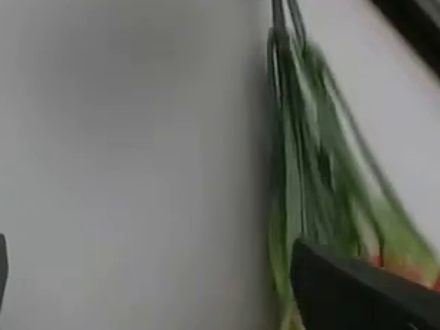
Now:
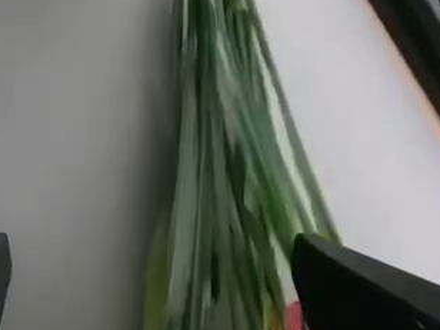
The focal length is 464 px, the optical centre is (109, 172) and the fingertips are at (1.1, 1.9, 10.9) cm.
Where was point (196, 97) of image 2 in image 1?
[291, 119]
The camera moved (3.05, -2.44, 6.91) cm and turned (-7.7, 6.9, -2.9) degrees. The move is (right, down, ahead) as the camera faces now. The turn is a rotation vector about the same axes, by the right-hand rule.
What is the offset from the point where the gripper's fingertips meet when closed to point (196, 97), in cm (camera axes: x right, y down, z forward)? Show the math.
Same point in image 1: (291, 119)
Lens distortion: small
With the camera's turn undone = (291, 119) rotated by (7.7, -6.9, 2.9) degrees = (236, 66)
Parallax in x = 236 − 196 = 40 px
Pixels from centre = 236 − 109 = 127 px
Depth = (focal length × move right − pixels from centre × move ahead) ÷ parallax = (464 × 3.05 − 127 × 6.91) ÷ 40 = (1415.2 − 877.57) ÷ 40 = 537.63 ÷ 40 = 13.4 cm
Right of the camera = (x − centre x) × depth ÷ focal length = (196 − 109) × 13.4 ÷ 464 = 2.5 cm
Down from the camera = (y − centre y) × depth ÷ focal length = (97 − 172) × 13.4 ÷ 464 = -2.2 cm
Offset = (right, down, depth) − fingertips = (2.5, -2.2, 13.4) − (1.1, 1.9, 10.9) = (1.4, -4.1, 2.5) cm
Between the fingers? no
